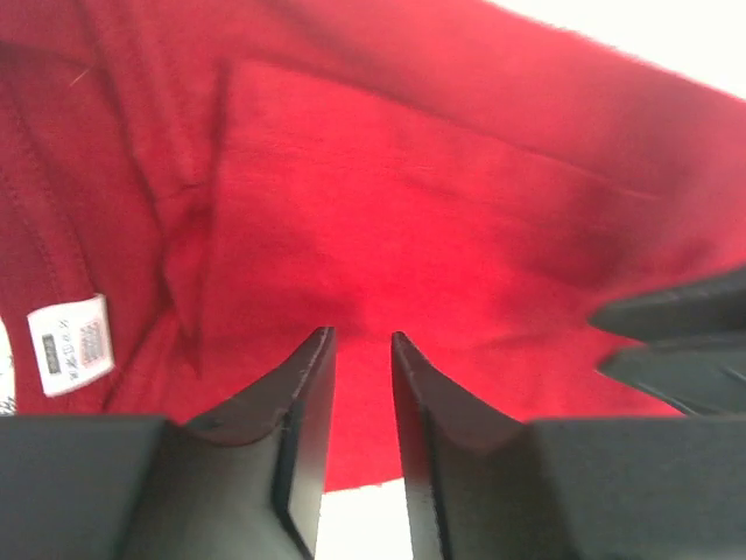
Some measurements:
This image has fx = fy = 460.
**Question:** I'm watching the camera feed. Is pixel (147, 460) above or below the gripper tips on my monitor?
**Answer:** Below.

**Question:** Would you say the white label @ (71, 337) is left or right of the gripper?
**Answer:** Left.

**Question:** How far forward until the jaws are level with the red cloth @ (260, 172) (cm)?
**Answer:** Around 3.1 cm.

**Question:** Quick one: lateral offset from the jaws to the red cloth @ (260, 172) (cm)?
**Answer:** Left: 3.0 cm.

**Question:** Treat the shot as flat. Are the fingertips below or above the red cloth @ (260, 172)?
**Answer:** Below.

